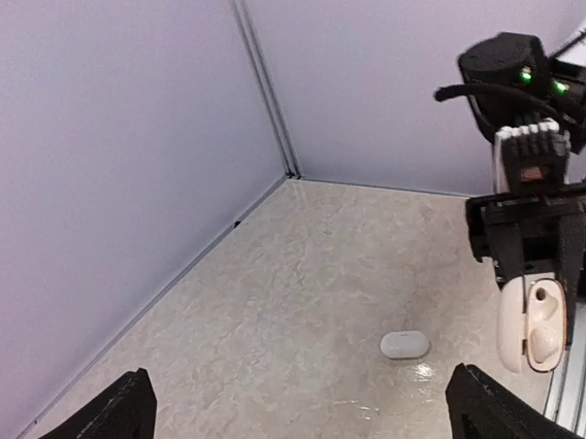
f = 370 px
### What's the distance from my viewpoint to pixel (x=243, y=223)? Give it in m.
around 0.874 meters

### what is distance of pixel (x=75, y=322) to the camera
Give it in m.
around 0.612 meters

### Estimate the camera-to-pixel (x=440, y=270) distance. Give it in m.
around 0.570 meters

